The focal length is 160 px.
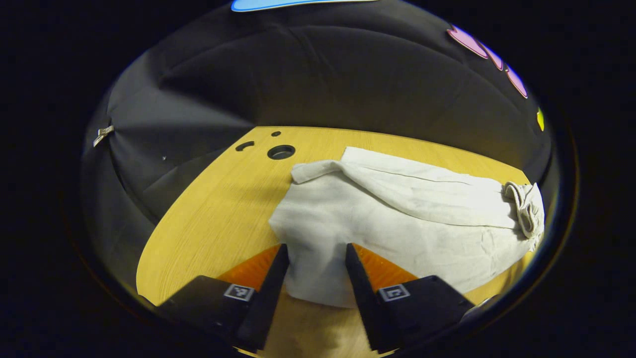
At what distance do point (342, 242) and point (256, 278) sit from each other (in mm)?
91

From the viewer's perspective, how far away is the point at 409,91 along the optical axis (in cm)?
21.2

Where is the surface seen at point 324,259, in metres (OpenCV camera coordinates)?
(0.006, 0.081, 0.131)

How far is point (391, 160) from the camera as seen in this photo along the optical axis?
241 millimetres

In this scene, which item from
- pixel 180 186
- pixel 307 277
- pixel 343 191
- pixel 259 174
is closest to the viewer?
pixel 307 277

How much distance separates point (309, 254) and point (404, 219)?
11.1 centimetres

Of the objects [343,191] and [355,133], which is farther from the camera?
[355,133]

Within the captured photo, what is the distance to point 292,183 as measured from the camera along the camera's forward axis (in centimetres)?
21.3

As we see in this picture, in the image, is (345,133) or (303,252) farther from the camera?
(345,133)

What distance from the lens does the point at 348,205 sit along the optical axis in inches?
6.89

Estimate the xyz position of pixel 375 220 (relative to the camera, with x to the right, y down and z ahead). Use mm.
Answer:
(61, 46, 157)

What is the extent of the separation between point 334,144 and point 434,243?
0.248m

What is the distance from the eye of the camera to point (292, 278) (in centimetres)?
11.8

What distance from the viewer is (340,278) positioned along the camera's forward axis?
0.116 meters

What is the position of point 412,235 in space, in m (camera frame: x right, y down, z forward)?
(0.100, 0.064, 0.138)

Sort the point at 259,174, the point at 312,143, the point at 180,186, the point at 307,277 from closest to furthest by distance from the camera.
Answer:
the point at 307,277 < the point at 259,174 < the point at 312,143 < the point at 180,186

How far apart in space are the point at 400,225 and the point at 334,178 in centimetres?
10.8

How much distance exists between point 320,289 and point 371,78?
34.3cm

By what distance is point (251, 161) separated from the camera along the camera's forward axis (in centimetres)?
26.4

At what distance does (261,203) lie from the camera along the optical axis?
188mm

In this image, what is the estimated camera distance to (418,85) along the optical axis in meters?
0.192
